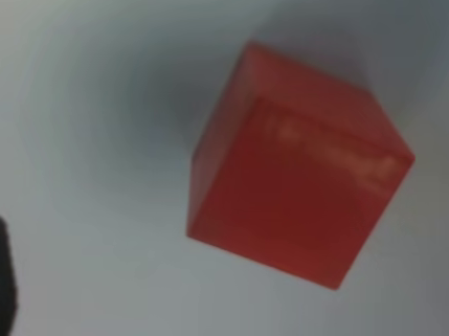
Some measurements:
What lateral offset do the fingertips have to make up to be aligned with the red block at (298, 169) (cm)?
1.4cm right
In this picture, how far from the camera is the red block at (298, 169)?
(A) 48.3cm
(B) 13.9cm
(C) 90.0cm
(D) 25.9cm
B
